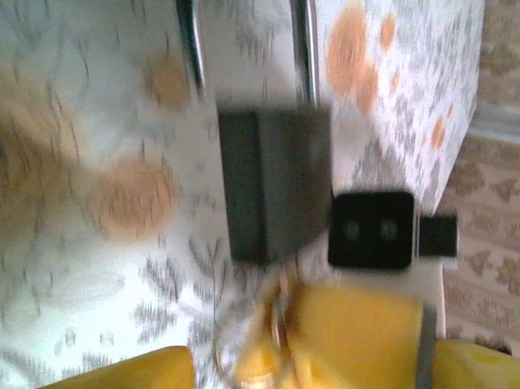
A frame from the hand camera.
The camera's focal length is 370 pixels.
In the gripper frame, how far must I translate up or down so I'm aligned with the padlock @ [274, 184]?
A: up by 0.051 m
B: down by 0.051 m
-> A
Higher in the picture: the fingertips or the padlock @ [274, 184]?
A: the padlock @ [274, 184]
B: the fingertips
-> A
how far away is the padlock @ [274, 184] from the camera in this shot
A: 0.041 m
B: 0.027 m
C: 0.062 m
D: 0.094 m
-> C
